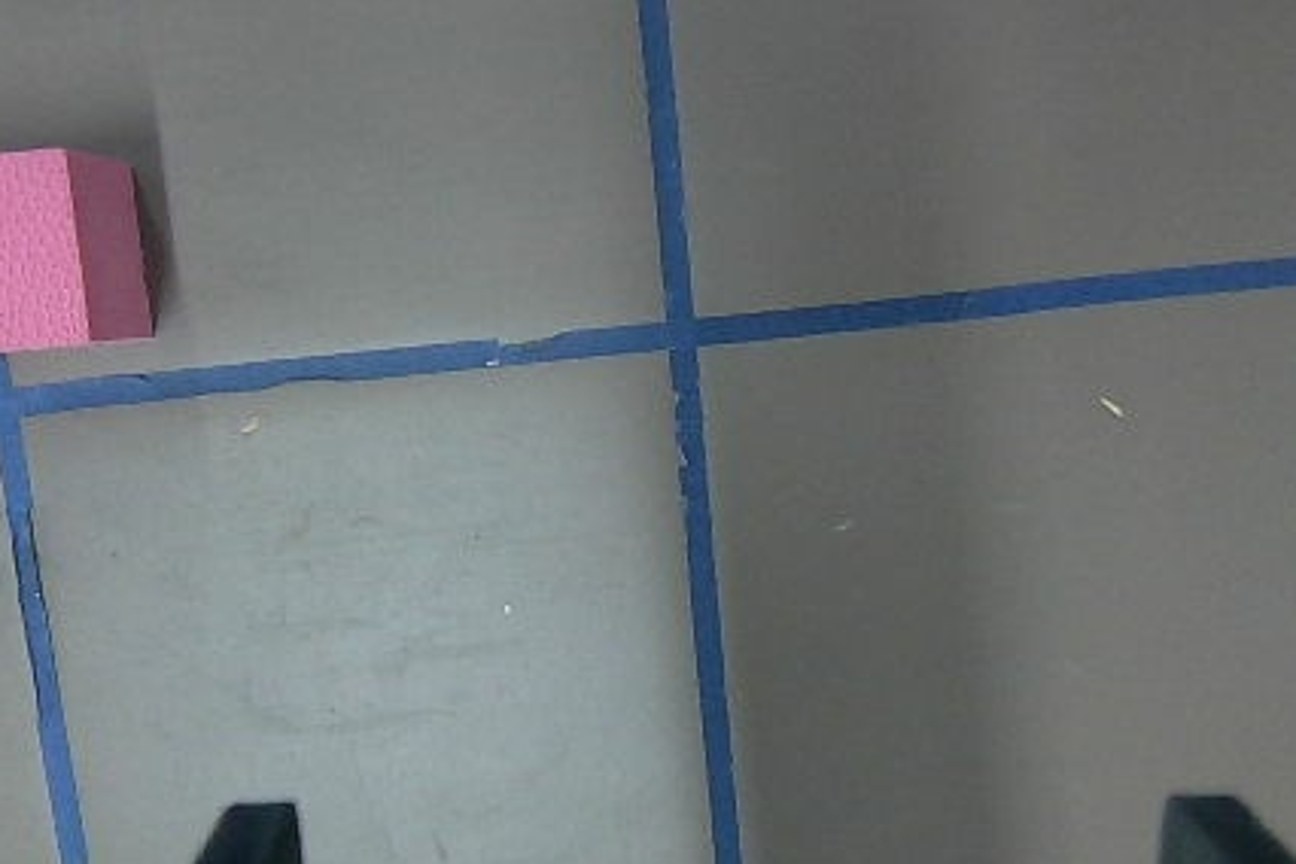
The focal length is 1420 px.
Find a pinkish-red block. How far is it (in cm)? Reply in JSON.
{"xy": [10, 257], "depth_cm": 43.2}
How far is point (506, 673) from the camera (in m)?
0.515
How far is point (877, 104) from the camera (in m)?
0.482
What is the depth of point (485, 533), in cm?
50.7
